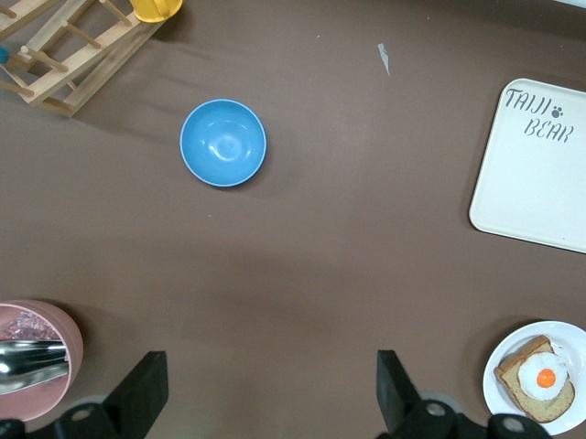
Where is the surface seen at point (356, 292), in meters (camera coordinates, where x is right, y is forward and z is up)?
(0.108, 0.635, -0.123)

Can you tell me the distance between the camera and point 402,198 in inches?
24.21

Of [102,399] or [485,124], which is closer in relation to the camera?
[485,124]

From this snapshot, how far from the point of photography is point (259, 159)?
0.568m

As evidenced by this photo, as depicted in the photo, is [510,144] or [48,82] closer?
[48,82]

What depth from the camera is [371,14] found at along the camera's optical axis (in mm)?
576

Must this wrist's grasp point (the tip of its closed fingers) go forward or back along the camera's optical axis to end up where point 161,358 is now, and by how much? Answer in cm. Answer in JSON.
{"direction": "back", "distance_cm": 2.1}

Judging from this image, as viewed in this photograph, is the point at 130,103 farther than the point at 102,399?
No

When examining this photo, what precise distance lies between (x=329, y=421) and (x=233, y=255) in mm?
363

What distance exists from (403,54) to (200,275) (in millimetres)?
512

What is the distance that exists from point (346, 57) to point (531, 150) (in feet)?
1.163

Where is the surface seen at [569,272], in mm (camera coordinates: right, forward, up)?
(494, 636, -88)

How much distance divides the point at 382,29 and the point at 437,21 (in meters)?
0.091

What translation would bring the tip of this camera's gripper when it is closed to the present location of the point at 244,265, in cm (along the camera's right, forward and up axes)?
(-8.0, 46.2, -1.2)

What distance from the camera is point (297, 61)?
584mm

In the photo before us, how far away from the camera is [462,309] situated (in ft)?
2.105

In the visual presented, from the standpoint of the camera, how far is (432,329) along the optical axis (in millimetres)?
646

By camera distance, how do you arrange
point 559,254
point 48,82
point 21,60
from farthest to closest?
point 559,254, point 21,60, point 48,82

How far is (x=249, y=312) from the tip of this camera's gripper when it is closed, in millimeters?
488

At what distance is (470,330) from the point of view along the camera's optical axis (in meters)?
0.647

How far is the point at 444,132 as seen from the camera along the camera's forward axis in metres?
0.601

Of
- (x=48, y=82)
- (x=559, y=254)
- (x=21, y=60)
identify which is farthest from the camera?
(x=559, y=254)

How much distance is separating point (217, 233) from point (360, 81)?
353 millimetres

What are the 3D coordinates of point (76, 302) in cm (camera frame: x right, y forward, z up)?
(-39.4, 63.1, -14.1)

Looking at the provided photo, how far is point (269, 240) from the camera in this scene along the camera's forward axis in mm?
621

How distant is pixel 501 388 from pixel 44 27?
3.256 feet

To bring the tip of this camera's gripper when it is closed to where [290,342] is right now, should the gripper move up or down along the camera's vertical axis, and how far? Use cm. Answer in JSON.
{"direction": "down", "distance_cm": 15.5}
